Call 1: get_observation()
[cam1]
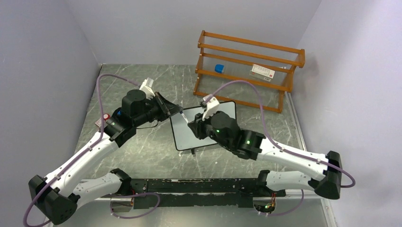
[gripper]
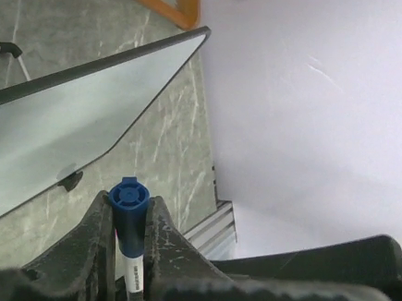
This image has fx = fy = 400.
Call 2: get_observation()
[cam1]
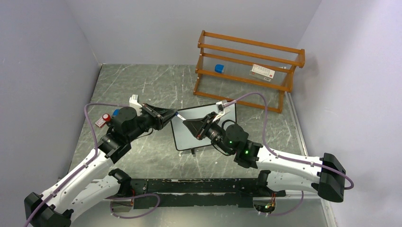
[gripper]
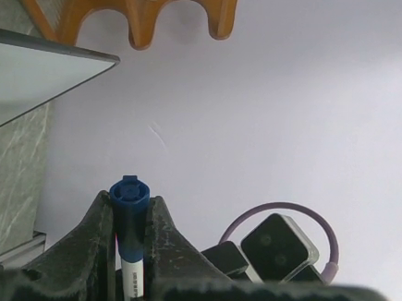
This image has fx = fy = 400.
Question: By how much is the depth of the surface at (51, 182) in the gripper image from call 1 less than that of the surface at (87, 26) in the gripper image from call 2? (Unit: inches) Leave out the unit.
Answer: 15.8

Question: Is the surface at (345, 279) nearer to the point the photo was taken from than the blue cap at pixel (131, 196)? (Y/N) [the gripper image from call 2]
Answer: N

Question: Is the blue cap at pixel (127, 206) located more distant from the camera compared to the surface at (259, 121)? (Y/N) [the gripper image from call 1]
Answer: N

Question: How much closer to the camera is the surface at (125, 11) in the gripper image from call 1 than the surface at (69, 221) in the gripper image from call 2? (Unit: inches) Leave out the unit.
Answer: 9.0

